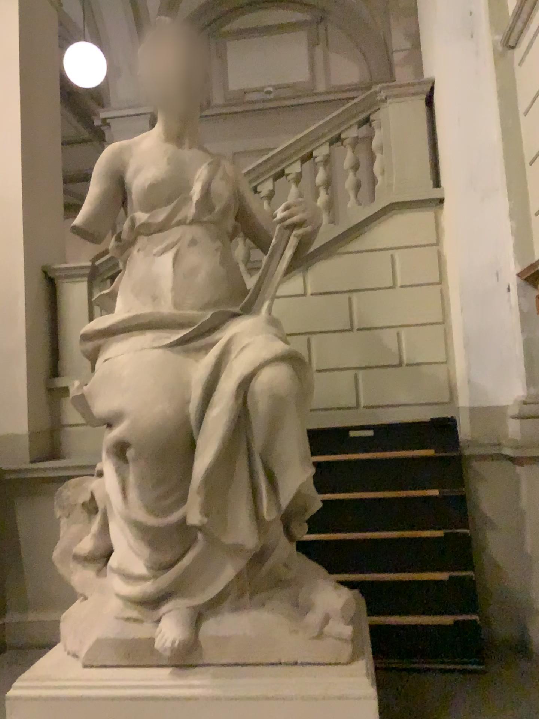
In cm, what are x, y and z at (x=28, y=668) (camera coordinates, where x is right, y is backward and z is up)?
(-110, -273, -144)

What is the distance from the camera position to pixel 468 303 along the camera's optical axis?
4.23 m

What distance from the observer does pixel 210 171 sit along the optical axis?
10.5ft

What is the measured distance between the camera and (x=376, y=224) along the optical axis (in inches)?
182

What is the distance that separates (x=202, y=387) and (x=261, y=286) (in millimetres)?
663

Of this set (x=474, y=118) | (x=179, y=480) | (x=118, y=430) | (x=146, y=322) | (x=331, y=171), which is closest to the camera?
(x=179, y=480)

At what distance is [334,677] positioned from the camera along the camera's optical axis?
2.53 m

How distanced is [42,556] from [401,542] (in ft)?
8.44

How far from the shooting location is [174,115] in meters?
3.18

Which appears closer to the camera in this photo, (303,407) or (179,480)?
(179,480)

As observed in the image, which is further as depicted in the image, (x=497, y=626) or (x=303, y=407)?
(x=497, y=626)

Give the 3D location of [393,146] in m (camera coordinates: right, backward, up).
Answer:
(0.98, -4.70, 1.61)

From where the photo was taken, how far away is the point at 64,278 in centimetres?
487

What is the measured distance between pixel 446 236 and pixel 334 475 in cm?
189

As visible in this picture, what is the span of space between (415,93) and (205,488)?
3.70 metres

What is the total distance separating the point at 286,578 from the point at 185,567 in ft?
1.78

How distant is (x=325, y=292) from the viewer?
15.1 ft

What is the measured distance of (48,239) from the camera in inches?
196

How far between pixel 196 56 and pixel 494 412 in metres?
2.91

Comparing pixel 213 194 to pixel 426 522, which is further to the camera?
pixel 426 522

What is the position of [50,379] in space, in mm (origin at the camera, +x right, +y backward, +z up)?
(-1732, -4762, -219)

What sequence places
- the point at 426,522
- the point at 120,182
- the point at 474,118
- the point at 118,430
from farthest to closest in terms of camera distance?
the point at 474,118, the point at 426,522, the point at 120,182, the point at 118,430

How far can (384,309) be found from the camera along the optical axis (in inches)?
179
